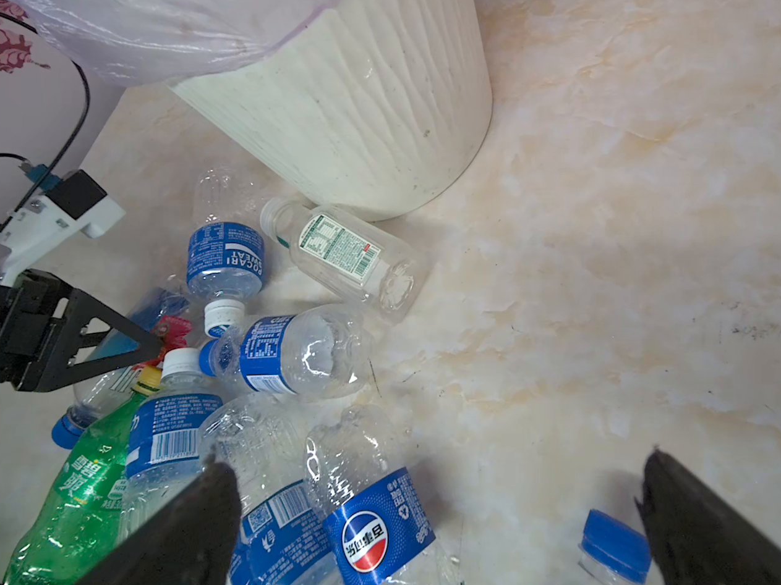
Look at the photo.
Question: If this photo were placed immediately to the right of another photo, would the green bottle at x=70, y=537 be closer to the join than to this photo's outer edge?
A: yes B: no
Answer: A

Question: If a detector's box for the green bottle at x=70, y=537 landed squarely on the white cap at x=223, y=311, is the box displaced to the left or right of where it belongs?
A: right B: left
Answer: A

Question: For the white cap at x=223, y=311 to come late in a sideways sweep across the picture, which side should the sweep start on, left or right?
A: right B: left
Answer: A

